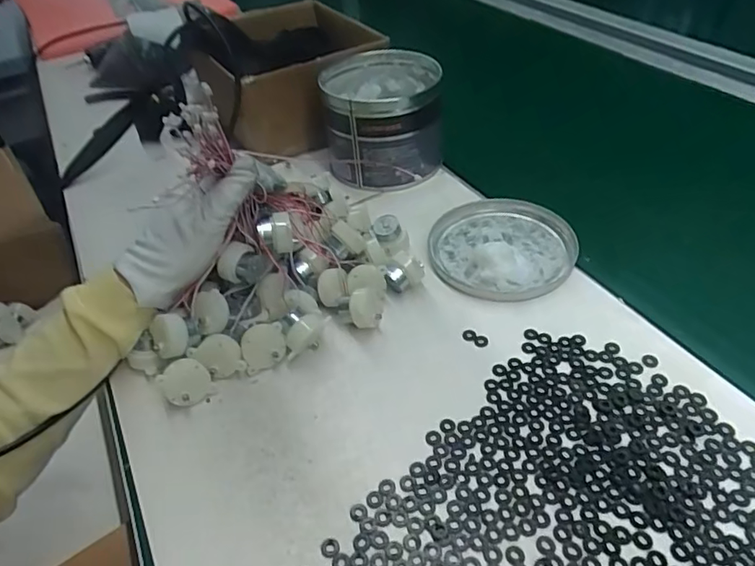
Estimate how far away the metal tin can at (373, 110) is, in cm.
60.0
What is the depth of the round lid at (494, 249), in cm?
50.1
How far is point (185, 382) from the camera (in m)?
0.394
